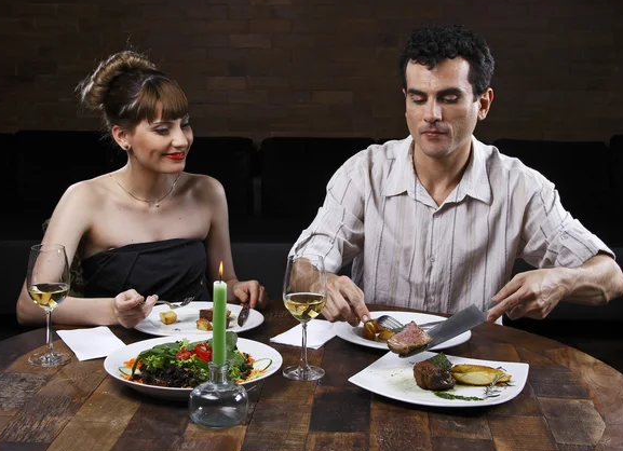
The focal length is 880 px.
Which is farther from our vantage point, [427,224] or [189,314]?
[427,224]

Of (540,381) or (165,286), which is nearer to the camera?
(540,381)

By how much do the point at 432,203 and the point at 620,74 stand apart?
3257mm

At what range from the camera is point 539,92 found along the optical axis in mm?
5234

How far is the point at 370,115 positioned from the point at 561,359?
12.1ft

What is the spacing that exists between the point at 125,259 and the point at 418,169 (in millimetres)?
866

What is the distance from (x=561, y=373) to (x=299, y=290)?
52 cm

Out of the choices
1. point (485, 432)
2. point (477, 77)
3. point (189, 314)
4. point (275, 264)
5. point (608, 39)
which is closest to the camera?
point (485, 432)

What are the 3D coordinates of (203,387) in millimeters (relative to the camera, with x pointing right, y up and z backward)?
(-170, -255, -1388)

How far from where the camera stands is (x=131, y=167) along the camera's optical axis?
258 cm

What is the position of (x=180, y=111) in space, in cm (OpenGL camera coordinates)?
(-37, 32, -249)

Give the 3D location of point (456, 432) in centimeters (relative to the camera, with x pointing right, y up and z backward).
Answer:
(23, -32, -138)

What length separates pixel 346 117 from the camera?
5.30 meters

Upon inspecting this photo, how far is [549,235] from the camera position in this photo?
238 centimetres

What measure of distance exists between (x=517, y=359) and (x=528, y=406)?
0.25 metres

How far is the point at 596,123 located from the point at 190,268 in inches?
136

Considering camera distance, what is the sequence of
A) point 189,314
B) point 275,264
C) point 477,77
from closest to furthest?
point 189,314 < point 477,77 < point 275,264

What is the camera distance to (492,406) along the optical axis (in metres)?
1.48

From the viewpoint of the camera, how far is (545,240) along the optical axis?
239 cm

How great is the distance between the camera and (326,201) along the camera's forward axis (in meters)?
2.53

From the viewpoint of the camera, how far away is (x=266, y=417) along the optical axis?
1.43m

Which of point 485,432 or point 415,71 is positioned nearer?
point 485,432

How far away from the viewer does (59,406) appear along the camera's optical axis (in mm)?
1465
